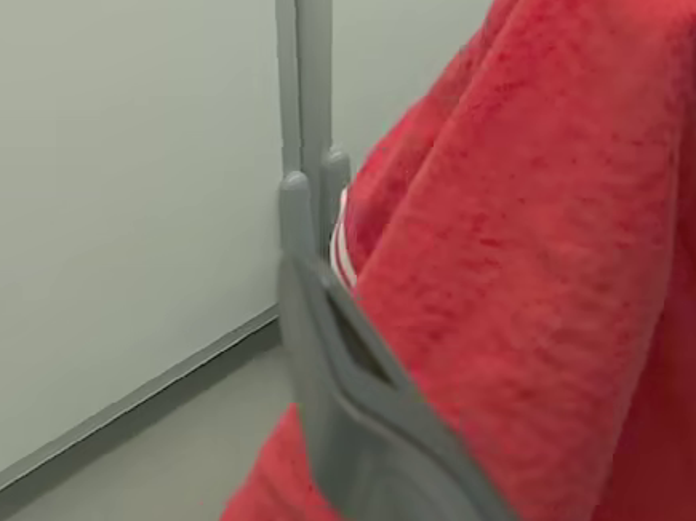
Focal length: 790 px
Need to know the nearer one: point [232, 379] or the hanging garment at [581, 248]. -> hanging garment at [581, 248]
What distance separates point [0, 389] from the camera in centimetres? Leave out the unit. -> 67.1
please estimate depth for point [152, 179]
Use centimetres. Leave out the unit. -> 72.9
Point [338, 99]: less than 200 cm from camera? Answer yes or no. -> Yes.
What's the depth of point [26, 385] in this frame in centimetres? Leave out the unit. -> 69.2
What is the depth value of point [280, 131] in centimetres? Leave out the unit. -> 84.9
Compute the norm of the vector from point [0, 389] to the hanging garment at [581, 248]. Use centimetres. Leave out the unit. -> 63.7
Work out how far point [256, 238] is from the camera's viewpoint. Use centimetres. Leave out the unit. -> 88.1
